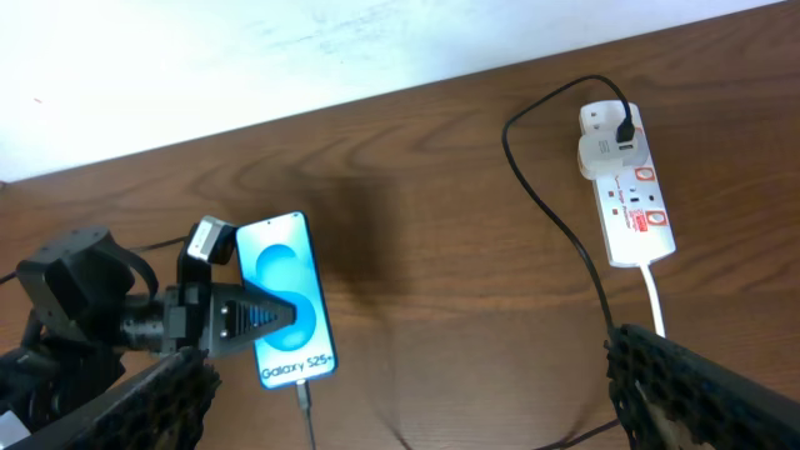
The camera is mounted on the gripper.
In the left-right direction, the socket is displaced from the claw by 262 mm right.
I need to move sideways to line up with the phone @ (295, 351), and the move is 94 mm left.
Moving straight along its axis, the tool tip reaches the level of the phone after 218 mm.
